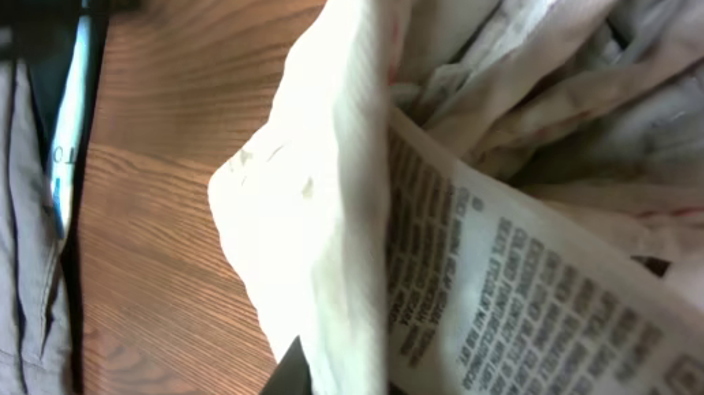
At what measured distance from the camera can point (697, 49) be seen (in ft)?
0.526

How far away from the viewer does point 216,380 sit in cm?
30.6

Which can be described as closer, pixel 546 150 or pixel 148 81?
pixel 546 150

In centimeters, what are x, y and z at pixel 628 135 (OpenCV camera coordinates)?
(10.9, -2.5, 17.6)

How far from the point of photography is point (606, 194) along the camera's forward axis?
0.177m

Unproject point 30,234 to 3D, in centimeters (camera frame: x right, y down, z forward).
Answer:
(-27.7, 3.2, 37.3)

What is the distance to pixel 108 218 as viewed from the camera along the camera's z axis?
36.0 cm

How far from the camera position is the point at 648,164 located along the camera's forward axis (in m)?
0.172

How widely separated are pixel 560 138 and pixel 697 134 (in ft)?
0.152

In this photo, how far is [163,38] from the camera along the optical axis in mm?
313

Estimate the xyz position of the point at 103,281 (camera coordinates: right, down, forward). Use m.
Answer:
(-0.212, 0.071, 0.370)

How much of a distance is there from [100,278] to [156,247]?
0.279 ft

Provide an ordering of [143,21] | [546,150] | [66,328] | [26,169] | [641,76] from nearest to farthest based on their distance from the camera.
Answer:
[641,76] → [546,150] → [143,21] → [26,169] → [66,328]

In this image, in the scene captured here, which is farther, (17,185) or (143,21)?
(17,185)

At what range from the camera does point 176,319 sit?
32.4cm

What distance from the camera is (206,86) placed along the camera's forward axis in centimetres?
29.4

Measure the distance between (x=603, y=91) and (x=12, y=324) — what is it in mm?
493

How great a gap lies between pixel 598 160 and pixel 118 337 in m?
0.372

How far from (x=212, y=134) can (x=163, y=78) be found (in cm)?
6.5

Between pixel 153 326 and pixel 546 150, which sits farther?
pixel 153 326

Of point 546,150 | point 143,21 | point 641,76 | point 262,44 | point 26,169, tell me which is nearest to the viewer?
point 641,76

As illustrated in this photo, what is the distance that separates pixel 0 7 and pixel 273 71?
0.135m

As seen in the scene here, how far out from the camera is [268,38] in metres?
0.266
